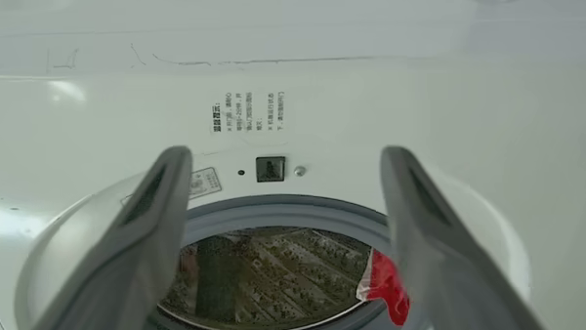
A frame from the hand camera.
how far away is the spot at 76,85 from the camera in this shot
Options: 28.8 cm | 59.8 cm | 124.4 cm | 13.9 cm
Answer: 28.8 cm
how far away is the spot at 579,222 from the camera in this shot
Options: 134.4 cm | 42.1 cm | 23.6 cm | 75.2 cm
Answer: 42.1 cm
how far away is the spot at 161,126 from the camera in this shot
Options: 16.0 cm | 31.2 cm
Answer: 31.2 cm
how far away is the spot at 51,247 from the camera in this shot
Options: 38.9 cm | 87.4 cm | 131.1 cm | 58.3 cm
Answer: 38.9 cm
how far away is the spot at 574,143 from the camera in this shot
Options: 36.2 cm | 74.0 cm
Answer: 36.2 cm
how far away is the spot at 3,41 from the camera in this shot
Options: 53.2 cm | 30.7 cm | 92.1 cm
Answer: 30.7 cm
